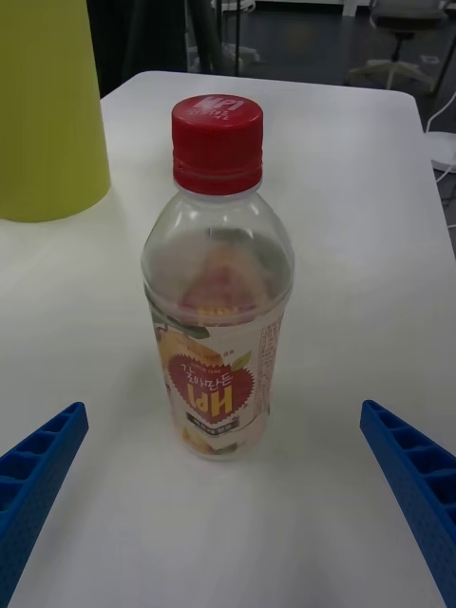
what is distance of the spot at pixel (x=255, y=334) to the camera
Answer in centimetres. Reply in plain English. The estimated depth of the spot at pixel (x=255, y=334) from the camera is 16.0 cm.
The spot at pixel (x=255, y=334) is how far from the spot at pixel (x=235, y=435), in centimetres? Reply in plain English. The estimated distance from the spot at pixel (x=255, y=334) to the spot at pixel (x=235, y=435) is 9.2 cm.
At what distance from the camera does the spot at pixel (x=209, y=569) appear, in centimetres? Reply in plain English. The picture puts the spot at pixel (x=209, y=569) at a depth of 20.7 cm.
Looking at this photo, would you say the spot at pixel (x=318, y=6) is nearer to the camera than the spot at pixel (x=66, y=328)? Write 1 for yes and 0 for no. 0
Does the spot at pixel (x=258, y=130) appear deeper in the image than the spot at pixel (x=235, y=435)? Write 1 for yes and 0 for no. 0
What distance separates the spot at pixel (x=318, y=6) from the spot at pixel (x=244, y=260), in centimetres? Reply in plain English. The segment joining the spot at pixel (x=318, y=6) and the spot at pixel (x=244, y=260) has a length of 634.4 cm.
Let me know the depth of the spot at pixel (x=244, y=260). Answer in centimetres. Reply in plain English. As far as I can tell, the spot at pixel (x=244, y=260) is 14.1 cm from the camera.
Find the distance between the spot at pixel (x=258, y=130) and the spot at pixel (x=209, y=569). Answer in centimetres. Reply in plain English. The vector from the spot at pixel (x=258, y=130) to the spot at pixel (x=209, y=569) has a length of 22.3 cm.
